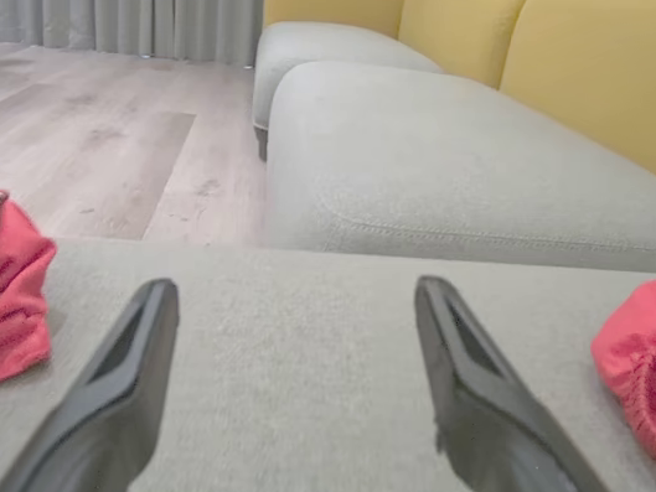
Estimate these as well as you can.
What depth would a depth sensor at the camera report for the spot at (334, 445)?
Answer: I'd estimate 258 mm.
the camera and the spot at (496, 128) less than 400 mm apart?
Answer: no
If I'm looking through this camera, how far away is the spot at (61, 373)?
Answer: Roughly 279 mm.
